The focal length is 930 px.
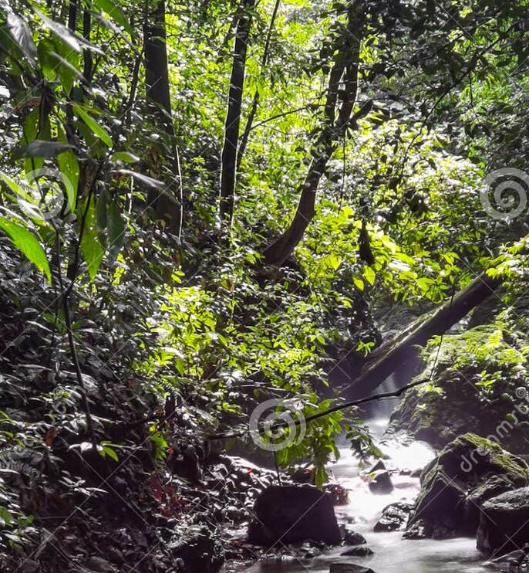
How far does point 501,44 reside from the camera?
6.11 meters

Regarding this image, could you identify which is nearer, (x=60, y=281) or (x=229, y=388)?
(x=60, y=281)

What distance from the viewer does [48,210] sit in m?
3.05

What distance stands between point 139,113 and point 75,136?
4131 mm

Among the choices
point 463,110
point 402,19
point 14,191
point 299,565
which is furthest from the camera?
point 299,565

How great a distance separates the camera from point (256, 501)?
32.7 feet

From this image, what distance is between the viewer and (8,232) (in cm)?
159

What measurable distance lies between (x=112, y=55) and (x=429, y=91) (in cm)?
204

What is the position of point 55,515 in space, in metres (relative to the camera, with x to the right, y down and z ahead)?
(-1.35, 1.50, 6.24)

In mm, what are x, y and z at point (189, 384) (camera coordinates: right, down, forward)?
(-630, 846, 8062)

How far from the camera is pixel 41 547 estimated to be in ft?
18.3

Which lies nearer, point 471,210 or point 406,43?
point 406,43

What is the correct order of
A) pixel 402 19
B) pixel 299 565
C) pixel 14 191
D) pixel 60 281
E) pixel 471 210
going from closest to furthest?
pixel 14 191 < pixel 60 281 < pixel 402 19 < pixel 299 565 < pixel 471 210

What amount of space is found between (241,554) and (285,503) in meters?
0.96

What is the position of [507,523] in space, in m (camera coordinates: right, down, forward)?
(2.41, 2.37, 8.94)

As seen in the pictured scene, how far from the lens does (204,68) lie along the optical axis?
34.4 ft

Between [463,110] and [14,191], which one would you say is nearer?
[14,191]

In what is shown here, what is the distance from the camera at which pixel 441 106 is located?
5957mm

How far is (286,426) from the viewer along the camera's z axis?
672 centimetres

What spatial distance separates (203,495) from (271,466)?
132 inches

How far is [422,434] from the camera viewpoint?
17.3m

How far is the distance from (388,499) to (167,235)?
7.18m

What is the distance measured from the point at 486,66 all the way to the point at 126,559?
428 cm
